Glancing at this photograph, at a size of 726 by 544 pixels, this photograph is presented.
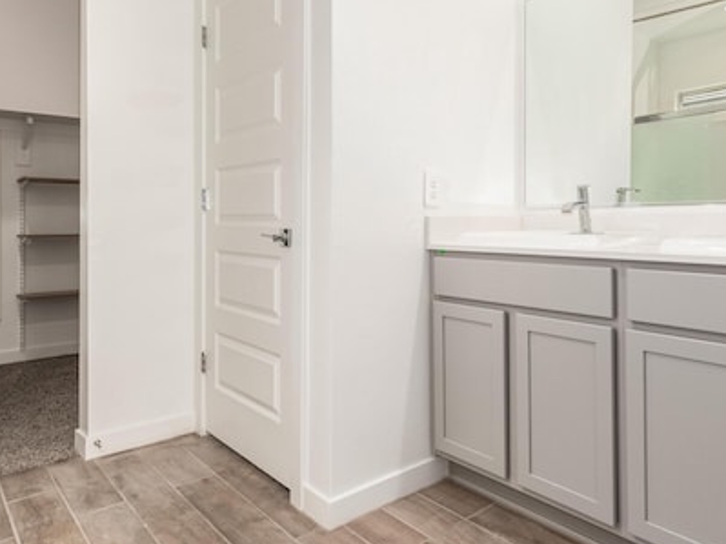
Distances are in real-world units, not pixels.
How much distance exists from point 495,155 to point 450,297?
0.67m

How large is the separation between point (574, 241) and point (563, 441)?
608 millimetres

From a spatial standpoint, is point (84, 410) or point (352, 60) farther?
point (84, 410)

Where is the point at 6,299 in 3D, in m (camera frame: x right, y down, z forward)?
(-2.42, 0.17, 4.23)

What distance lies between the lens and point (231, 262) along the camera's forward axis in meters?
2.38

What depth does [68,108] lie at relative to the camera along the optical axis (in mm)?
4030

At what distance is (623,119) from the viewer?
6.48 feet

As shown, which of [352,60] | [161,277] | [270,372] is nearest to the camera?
[352,60]

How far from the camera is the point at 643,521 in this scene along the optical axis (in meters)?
1.40

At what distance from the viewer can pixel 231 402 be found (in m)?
2.41

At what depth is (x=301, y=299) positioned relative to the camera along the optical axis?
191 cm

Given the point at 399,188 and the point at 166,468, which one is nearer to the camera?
the point at 399,188

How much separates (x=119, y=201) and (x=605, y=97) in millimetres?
1997

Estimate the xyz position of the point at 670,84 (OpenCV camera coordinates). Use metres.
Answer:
(1.08, -0.66, 1.82)

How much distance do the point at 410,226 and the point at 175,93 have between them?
4.29 ft

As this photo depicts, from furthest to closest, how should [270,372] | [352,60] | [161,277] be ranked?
[161,277] > [270,372] > [352,60]

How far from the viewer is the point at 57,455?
246cm

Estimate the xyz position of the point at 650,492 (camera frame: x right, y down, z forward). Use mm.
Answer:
(723, 550, 1380)

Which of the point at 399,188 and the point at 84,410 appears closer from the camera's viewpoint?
the point at 399,188

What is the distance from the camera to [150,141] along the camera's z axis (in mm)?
2488

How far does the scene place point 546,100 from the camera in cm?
222

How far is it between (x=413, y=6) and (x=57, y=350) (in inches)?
149

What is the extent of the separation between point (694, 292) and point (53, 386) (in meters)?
3.47
